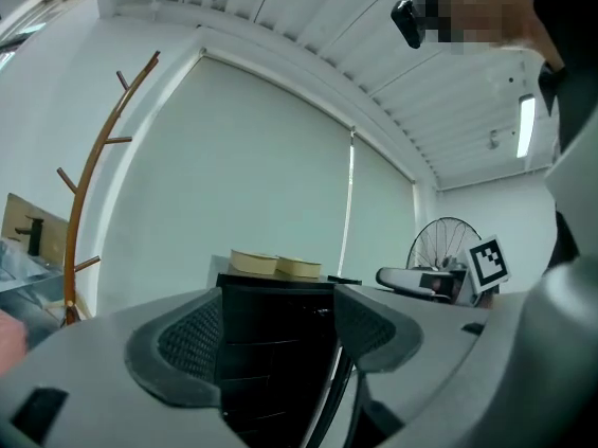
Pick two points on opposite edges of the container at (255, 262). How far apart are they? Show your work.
Actual size ≈ 11.5 cm
Edges: (230, 260), (275, 267)
Size in the image = √((275 - 230)² + (267 - 260)²) = 46 px
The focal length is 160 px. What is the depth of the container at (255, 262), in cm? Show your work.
Depth = focal length · actual size / size in the image = 160 · 11.5 / 46 = 40.0 cm
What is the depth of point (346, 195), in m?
1.471
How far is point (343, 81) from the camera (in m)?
1.336
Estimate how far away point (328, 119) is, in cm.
152.2
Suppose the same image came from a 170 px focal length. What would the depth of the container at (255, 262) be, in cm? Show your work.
Depth = focal length · actual size / size in the image = 170 · 11.5 / 46 = 42.5 cm
